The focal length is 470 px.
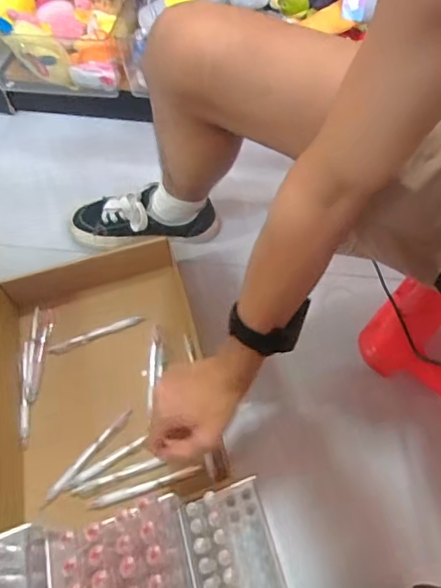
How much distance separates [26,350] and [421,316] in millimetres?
562

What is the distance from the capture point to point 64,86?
0.853 metres

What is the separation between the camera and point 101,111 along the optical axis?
3.131 ft

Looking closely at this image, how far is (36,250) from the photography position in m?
0.868

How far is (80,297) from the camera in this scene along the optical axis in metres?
0.813

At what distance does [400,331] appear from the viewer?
27.07 inches

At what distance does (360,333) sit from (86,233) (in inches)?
19.00

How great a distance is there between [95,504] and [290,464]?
26.2 centimetres

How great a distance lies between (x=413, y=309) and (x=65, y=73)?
71.0cm

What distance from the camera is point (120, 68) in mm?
809

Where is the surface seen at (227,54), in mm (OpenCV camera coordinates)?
(5, -203, 364)

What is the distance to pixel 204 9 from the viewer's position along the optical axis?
14.51 inches

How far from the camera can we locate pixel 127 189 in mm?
915

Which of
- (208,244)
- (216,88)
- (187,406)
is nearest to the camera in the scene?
(216,88)

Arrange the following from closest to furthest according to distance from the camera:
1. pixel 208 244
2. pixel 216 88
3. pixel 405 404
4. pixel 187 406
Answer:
pixel 216 88 → pixel 187 406 → pixel 405 404 → pixel 208 244

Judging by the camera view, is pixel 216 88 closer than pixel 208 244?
Yes

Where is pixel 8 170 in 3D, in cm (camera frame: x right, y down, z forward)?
(-41.0, -24.9, 92.4)

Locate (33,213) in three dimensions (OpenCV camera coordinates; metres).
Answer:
(-0.339, -0.157, 0.885)

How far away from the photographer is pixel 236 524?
0.635 m

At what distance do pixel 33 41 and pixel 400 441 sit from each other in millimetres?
863

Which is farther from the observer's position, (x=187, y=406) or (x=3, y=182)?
(x=3, y=182)

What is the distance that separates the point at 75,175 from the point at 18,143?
17.5 centimetres
